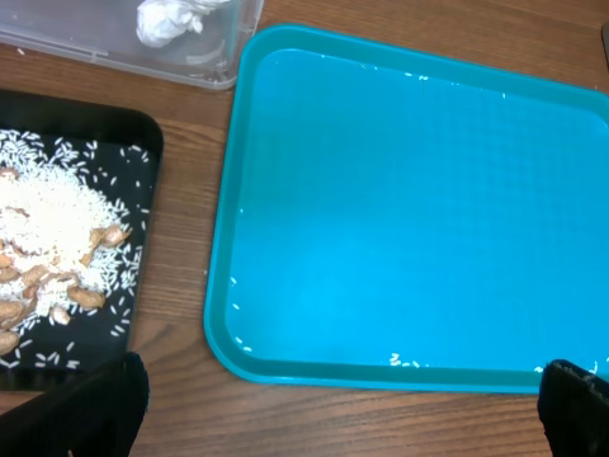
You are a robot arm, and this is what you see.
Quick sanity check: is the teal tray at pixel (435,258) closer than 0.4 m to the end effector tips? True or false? True.
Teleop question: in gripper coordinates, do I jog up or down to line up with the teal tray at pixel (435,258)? Down.
